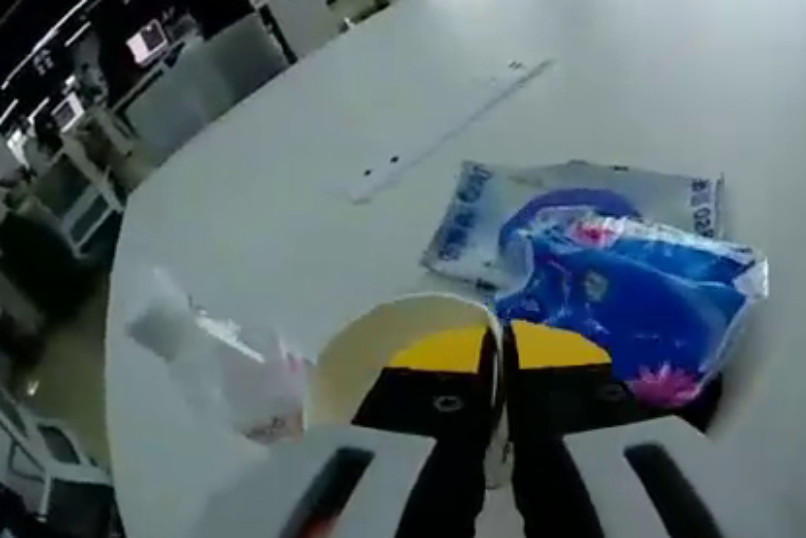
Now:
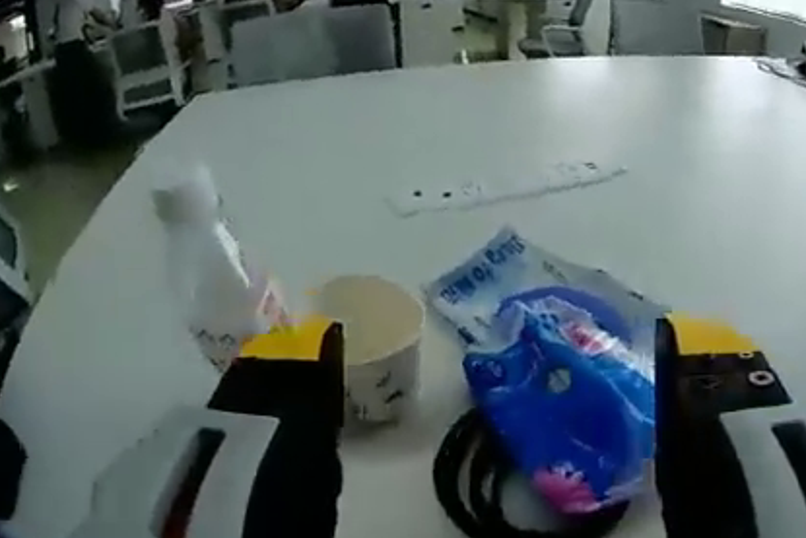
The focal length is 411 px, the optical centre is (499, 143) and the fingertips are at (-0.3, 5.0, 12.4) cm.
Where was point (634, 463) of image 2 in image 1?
[714, 328]
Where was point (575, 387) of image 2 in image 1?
[614, 284]
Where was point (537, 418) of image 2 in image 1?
[595, 332]
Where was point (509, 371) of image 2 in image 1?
[545, 301]
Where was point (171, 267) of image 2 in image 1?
[189, 385]
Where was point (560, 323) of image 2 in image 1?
[565, 230]
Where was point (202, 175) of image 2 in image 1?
[164, 283]
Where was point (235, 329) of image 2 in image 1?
[277, 406]
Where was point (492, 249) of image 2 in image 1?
[463, 190]
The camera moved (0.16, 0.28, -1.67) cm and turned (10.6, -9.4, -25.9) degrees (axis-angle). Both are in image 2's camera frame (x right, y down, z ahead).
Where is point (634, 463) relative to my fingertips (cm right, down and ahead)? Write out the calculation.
Same point in image 1: (714, 328)
Lens distortion: too large to triangulate
Depth by eye ≈ 14.1 cm
Right of the camera ≈ 6.3 cm
Down from the camera ≈ 14.9 cm
From the fingertips = (right, down, depth) - fingertips = (6.3, 14.9, 14.1) - (-0.3, 5.0, 12.4) = (6.6, 9.9, 1.7) cm
Between the fingers? no
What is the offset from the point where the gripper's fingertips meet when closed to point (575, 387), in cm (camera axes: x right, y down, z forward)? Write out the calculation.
Same point in image 1: (614, 284)
Lens distortion: too large to triangulate
Depth by eye ≈ 19.3 cm
Right of the camera ≈ 4.2 cm
Down from the camera ≈ 13.3 cm
From the fingertips = (right, down, depth) - fingertips = (4.2, 13.3, 19.3) - (-0.3, 5.0, 12.4) = (4.5, 8.3, 6.9) cm
Between the fingers? no
